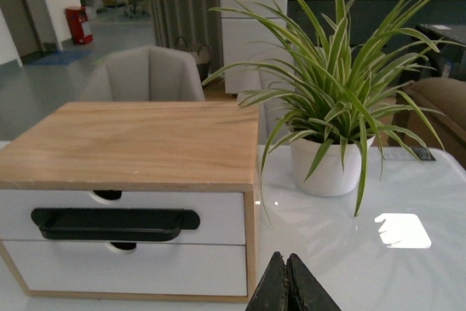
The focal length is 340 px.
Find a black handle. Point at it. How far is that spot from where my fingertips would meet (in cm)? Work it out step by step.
Where the fingertips would meet: pixel (284, 265), depth: about 10.0 cm
Black handle: pixel (59, 223), depth: about 40.0 cm
Forward = object depth - fingertip depth = 40.0 - 10.0 = 30.0 cm
Right of the fingertips: about -24.4 cm
Down from the fingertips: about 1.9 cm
Total distance = sqrt(forward^2 + right^2 + down^2) = sqrt(30.0^2 + (-24.4)^2 + 1.9^2) = 38.7 cm
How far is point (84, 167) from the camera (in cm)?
41.0
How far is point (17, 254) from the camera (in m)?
0.451
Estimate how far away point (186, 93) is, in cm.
122.1
